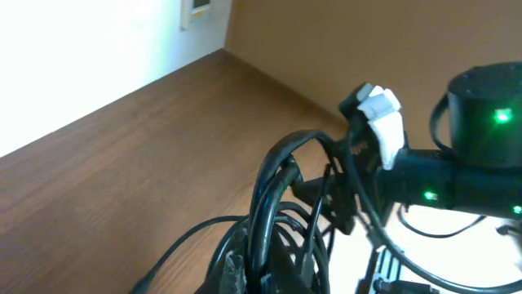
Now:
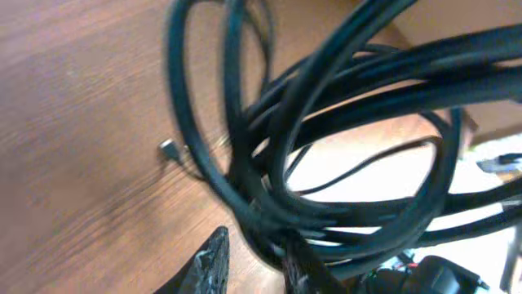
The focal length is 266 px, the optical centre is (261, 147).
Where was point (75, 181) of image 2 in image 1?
out of view
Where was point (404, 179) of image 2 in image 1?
hidden
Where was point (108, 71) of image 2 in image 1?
[108, 200]
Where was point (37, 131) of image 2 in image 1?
[55, 262]
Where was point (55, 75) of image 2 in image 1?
[67, 213]
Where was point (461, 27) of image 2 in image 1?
hidden
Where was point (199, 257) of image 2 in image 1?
on the gripper
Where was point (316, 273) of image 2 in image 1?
on the gripper
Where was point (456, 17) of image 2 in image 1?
hidden
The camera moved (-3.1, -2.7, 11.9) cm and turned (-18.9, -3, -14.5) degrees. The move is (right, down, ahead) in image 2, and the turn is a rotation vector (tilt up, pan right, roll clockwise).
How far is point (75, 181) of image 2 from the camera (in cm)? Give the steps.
In image 1: out of view, so can't triangulate
Estimated depth ≈ 35.5 cm
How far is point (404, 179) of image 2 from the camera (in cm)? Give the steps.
In image 1: hidden, so can't triangulate
Estimated depth ≈ 56.2 cm
